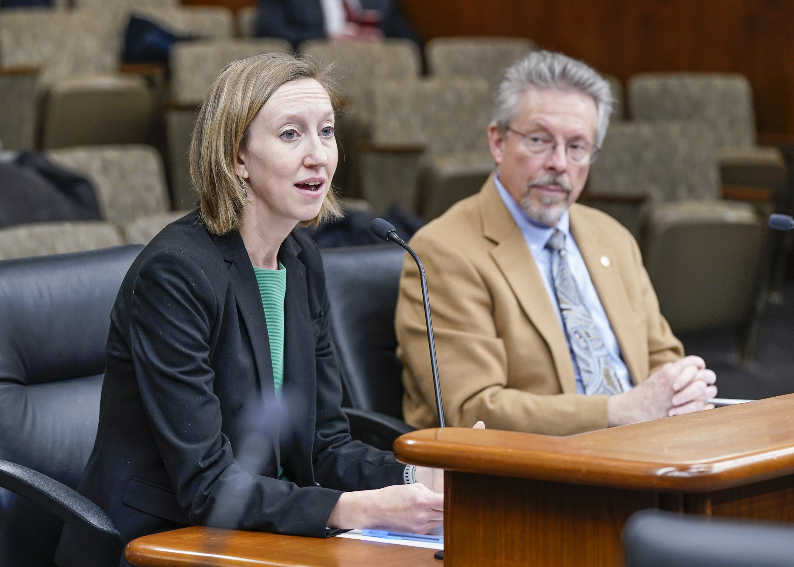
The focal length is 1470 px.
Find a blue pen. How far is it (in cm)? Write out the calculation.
Position in the image: (402, 536)
Opposite edges: (361, 532), (443, 540)
Apparent size = √((443 - 361)² + (540 - 532)²) = 82 px
Real size ≈ 9.2 cm
Distance = focal length × real size / apparent size = 1470 × 9.2 / 82 = 164.9 cm
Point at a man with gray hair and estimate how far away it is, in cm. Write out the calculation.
Position in the image: (541, 282)
Opposite edges: (526, 57), (551, 432)
Apparent size = √((551 - 526)² + (432 - 57)²) = 376 px
Real size ≈ 57.6 cm
Distance = focal length × real size / apparent size = 1470 × 57.6 / 376 = 225.2 cm
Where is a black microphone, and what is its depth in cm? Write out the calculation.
Position in the image: (391, 236)
Opposite edges: (382, 218), (442, 426)
Apparent size = √((442 - 382)² + (426 - 218)²) = 216 px
Real size ≈ 26.6 cm
Distance = focal length × real size / apparent size = 1470 × 26.6 / 216 = 181.0 cm
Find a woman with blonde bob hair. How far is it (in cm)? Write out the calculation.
Position in the image: (243, 340)
Opposite edges: (239, 526), (251, 58)
Apparent size = √((251 - 239)² + (526 - 58)²) = 468 px
Real size ≈ 56.3 cm
Distance = focal length × real size / apparent size = 1470 × 56.3 / 468 = 176.8 cm
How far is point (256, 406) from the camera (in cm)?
177.6
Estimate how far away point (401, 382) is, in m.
2.376
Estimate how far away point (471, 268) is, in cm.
221.2
